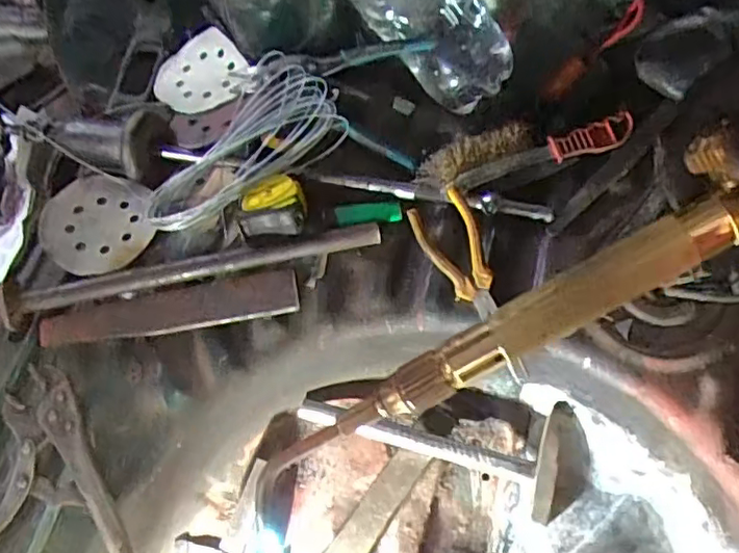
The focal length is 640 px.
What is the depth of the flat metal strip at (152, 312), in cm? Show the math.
Edges: (38, 334), (298, 288)
Physical size parallel to the image plane ~ 26.0 cm
Apparent size = sqrt((298 - 38)**2 + (334 - 288)**2) = 264 px
Depth = focal length * physical size / apparent size = 640 * 26.0 / 264 = 63.0 cm
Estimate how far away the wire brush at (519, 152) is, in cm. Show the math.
Edges: (416, 177), (631, 115)
Physical size parallel to the image plane ~ 23.0 cm
Apparent size = sqrt((631 - 416)**2 + (177 - 115)**2) = 224 px
Depth = focal length * physical size / apparent size = 640 * 23.0 / 224 = 65.7 cm
